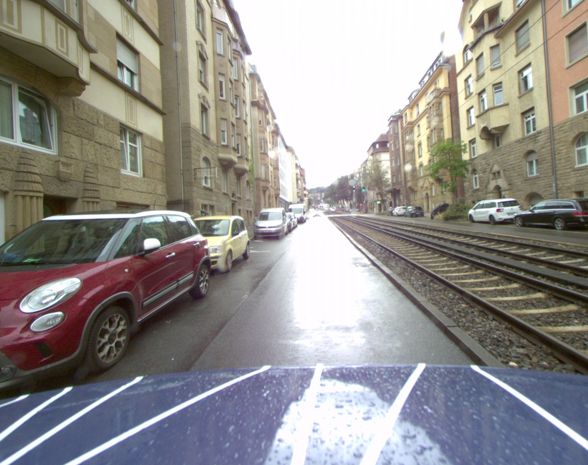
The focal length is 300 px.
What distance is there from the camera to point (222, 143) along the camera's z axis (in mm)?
21237

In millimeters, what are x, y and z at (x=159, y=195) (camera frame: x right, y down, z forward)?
(-5645, -1608, 13334)

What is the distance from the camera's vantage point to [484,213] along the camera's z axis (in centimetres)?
1968

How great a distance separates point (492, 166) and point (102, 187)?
29.6 meters

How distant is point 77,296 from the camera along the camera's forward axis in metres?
3.12

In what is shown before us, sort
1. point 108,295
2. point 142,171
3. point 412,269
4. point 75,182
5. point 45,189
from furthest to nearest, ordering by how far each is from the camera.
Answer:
point 142,171 > point 75,182 > point 45,189 > point 412,269 > point 108,295

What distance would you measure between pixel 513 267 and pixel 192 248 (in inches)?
287

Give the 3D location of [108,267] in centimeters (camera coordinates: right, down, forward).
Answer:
(-207, 38, 365)

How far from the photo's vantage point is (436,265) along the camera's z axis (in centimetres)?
859

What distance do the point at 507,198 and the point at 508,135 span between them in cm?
620

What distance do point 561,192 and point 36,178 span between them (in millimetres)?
26312

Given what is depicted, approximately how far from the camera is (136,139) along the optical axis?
12170mm

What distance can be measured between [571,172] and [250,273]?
70.2ft

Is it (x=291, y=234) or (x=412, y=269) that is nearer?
(x=412, y=269)

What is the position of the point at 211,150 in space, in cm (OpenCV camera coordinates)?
(-523, -538, 1987)

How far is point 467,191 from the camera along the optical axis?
3112 centimetres

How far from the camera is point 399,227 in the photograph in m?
23.3

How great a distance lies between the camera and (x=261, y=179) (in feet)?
118

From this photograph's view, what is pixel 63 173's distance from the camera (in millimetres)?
8491

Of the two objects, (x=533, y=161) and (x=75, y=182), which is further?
(x=533, y=161)

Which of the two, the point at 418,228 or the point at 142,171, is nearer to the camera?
the point at 142,171

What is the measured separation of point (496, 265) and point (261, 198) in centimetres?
3045

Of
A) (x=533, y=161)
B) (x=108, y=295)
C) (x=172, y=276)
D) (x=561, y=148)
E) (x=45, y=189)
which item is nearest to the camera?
(x=108, y=295)
